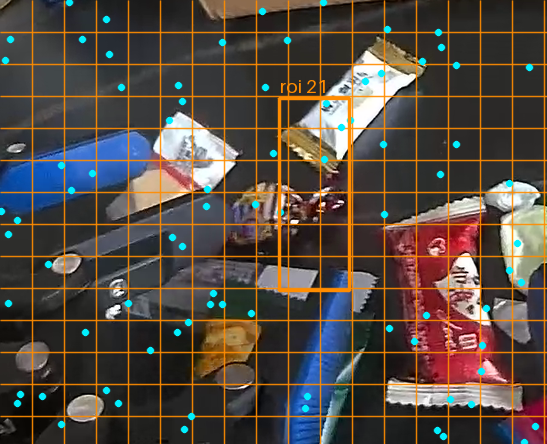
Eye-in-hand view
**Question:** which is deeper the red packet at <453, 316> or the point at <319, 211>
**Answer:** The point at <319, 211>.

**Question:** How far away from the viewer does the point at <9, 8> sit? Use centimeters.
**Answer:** 48 cm.

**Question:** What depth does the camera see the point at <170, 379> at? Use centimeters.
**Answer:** 18 cm.

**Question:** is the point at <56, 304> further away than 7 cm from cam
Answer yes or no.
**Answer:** Yes.

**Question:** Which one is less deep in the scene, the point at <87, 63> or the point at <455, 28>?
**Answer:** The point at <455, 28>.

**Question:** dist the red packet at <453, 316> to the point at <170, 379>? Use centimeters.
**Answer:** 10 cm.

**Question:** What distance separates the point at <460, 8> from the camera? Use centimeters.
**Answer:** 20 cm.

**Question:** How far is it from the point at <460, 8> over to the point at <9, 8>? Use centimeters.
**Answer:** 48 cm.

